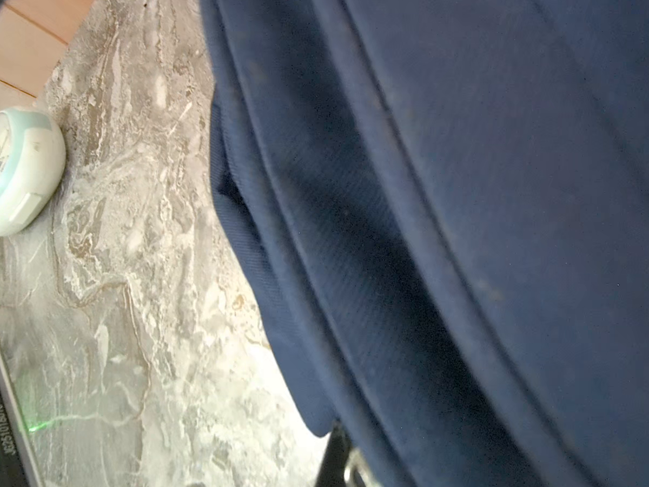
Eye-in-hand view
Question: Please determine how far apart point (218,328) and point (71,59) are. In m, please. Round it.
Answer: 0.34 m.

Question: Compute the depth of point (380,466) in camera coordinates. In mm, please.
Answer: 66 mm.

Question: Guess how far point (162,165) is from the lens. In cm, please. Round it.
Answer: 28 cm.

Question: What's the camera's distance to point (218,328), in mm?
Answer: 221 mm.

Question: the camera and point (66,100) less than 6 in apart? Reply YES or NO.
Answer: NO.

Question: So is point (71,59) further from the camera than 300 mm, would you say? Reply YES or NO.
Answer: YES.

